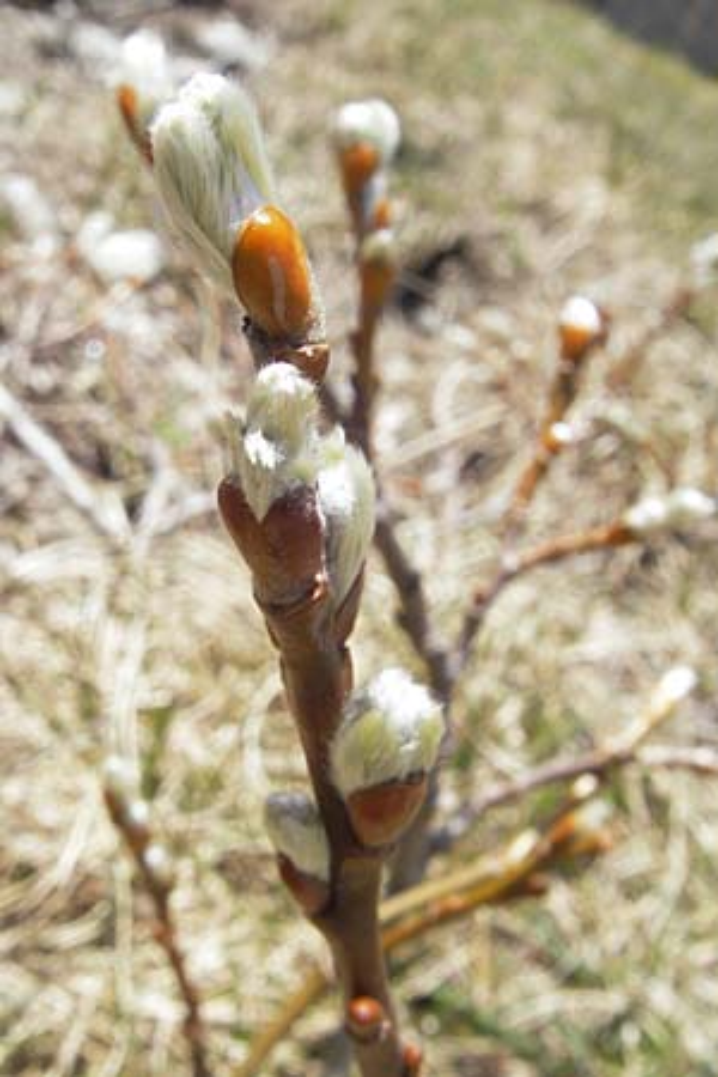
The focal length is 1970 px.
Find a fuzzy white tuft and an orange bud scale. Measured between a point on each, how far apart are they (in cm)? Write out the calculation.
Fuzzy white tuft: pixel (211, 168), depth: about 11.5 cm
Orange bud scale: pixel (274, 274), depth: about 11.5 cm
Difference across the image: about 0.7 cm
Depth difference = 11.5 - 11.5 = 0.0 cm
Distance = sqrt(difference across the image^2 + depth difference^2) = sqrt(0.7^2 + 0.0^2) = 0.7 cm
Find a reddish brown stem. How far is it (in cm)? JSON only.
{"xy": [544, 443], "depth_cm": 23.0}
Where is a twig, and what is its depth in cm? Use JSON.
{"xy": [589, 764], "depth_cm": 24.6}
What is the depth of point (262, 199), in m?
0.119
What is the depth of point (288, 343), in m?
0.119
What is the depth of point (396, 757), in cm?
13.2
